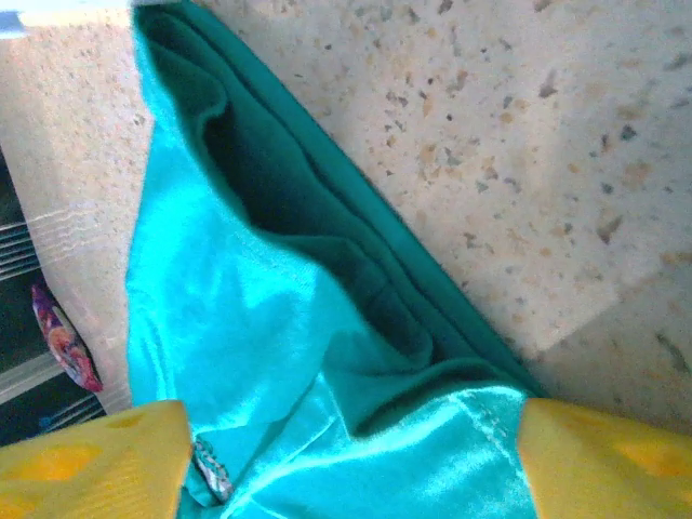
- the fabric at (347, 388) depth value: 3.9 inches
